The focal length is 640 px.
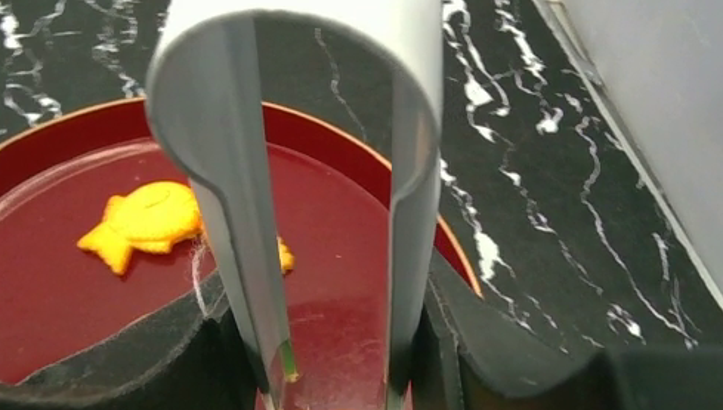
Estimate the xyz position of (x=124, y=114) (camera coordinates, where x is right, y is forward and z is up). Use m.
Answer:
(-0.131, 0.354, 0.050)

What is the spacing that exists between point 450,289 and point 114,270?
25.2 centimetres

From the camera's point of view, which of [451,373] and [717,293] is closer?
[451,373]

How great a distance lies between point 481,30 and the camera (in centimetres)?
42.9

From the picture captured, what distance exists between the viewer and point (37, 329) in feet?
1.028

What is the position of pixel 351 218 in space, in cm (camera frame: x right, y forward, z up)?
(-0.6, 35.1, -0.7)

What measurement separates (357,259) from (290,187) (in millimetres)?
57

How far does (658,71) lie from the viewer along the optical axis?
0.396 m

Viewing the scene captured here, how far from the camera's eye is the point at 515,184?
14.69 inches

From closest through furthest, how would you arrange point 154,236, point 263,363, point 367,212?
point 263,363 < point 154,236 < point 367,212

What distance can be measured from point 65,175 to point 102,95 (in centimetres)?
5.9

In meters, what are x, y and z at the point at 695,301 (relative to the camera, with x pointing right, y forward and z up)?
(0.181, 0.345, -0.052)

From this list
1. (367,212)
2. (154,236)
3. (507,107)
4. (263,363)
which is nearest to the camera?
(263,363)

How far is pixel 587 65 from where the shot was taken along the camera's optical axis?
46.5cm

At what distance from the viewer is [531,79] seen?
412 millimetres

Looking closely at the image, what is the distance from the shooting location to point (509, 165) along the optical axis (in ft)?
1.245

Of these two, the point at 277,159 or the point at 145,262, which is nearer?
the point at 145,262

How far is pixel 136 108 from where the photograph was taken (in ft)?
1.165

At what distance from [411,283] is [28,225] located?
0.307 m

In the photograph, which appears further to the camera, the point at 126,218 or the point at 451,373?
the point at 126,218

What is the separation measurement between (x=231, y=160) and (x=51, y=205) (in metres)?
0.307

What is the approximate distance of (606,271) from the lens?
351mm

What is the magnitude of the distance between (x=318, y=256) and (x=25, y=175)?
0.539 ft
